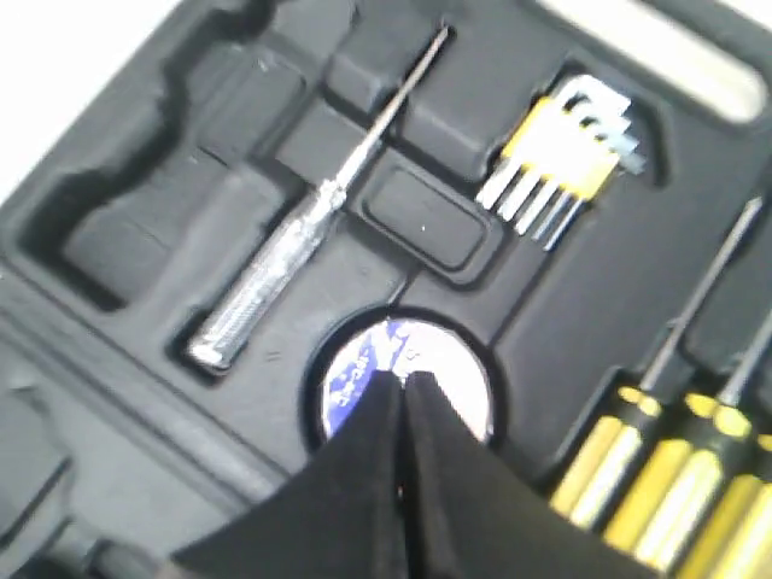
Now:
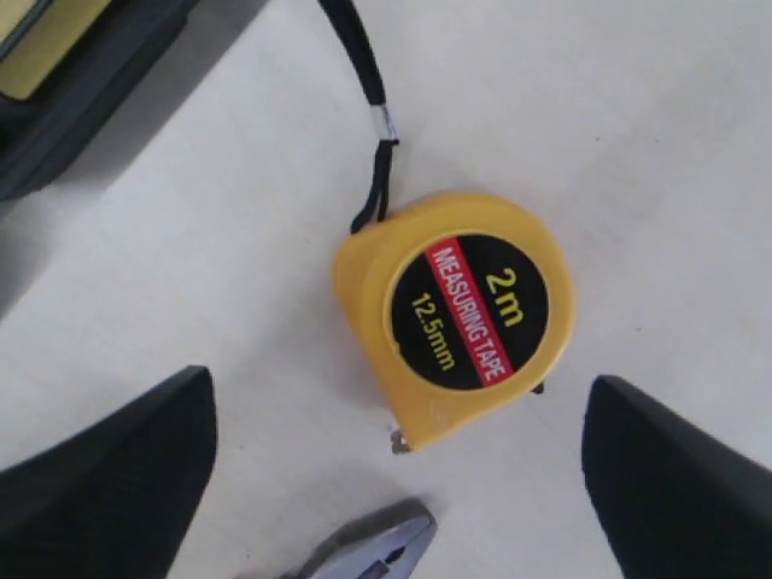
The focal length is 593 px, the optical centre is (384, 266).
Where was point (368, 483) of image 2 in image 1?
out of view
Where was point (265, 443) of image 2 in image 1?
out of view
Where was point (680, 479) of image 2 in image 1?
on the gripper
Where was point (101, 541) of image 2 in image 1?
on the gripper
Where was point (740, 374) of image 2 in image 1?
out of view
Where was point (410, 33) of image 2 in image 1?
out of view
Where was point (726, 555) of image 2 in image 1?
on the gripper
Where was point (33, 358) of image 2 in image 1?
out of view
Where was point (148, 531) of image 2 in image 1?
on the gripper
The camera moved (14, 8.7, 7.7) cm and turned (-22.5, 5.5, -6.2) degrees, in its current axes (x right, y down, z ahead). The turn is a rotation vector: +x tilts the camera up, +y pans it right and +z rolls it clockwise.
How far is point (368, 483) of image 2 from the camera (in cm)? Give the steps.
In image 1: out of view, so can't triangulate
Depth ≈ 18.6 cm
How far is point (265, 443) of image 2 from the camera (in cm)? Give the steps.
In image 1: out of view, so can't triangulate
Depth ≈ 18.0 cm
